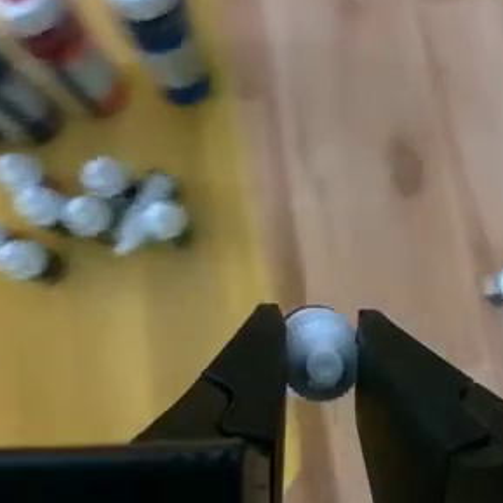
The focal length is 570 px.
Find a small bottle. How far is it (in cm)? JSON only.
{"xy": [25, 0], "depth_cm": 23.6}
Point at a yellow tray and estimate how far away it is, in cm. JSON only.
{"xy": [2, 361], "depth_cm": 30.3}
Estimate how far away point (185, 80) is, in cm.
29.9
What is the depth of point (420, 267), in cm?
30.0
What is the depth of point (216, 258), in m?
0.307
